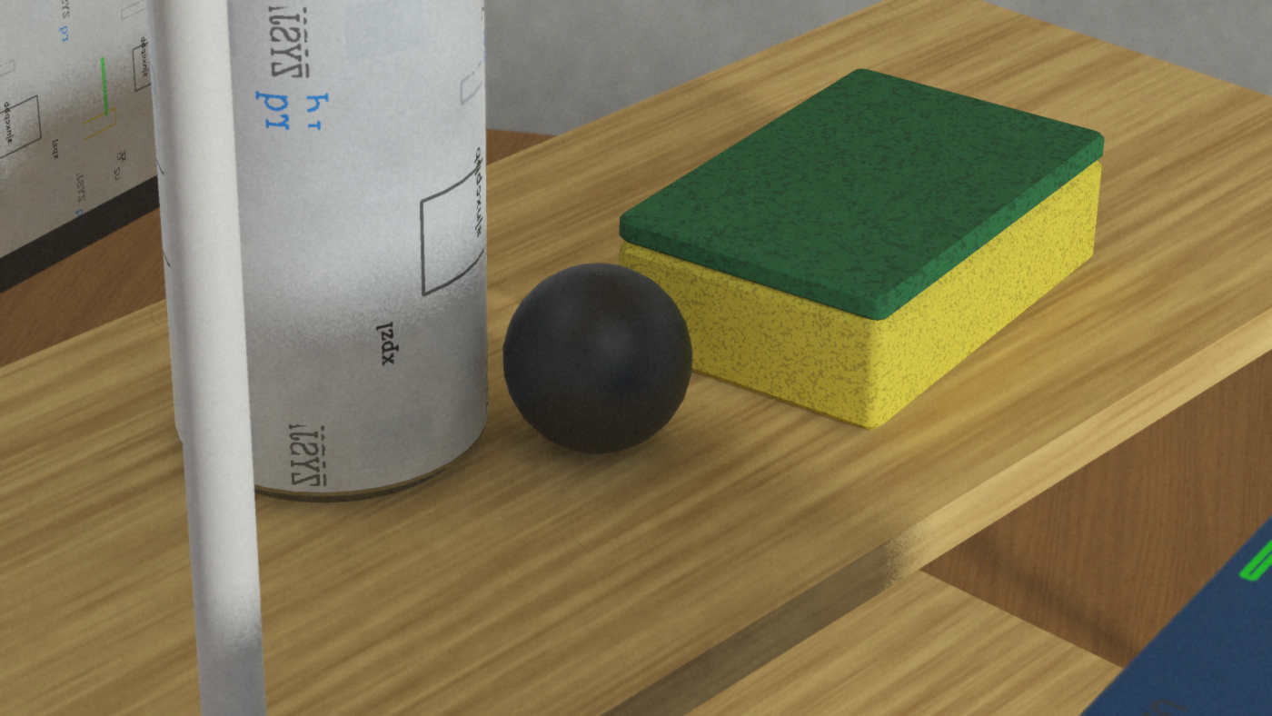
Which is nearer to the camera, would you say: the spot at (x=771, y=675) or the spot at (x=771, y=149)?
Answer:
The spot at (x=771, y=149) is nearer.
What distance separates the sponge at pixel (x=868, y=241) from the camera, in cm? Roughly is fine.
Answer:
Roughly 63 centimeters.
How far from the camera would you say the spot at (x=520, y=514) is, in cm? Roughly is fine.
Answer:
Somewhere near 59 centimeters.
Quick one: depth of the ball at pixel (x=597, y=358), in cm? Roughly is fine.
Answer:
Roughly 59 centimeters.
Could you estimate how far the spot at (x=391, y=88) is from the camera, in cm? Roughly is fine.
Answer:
55 centimeters, roughly.
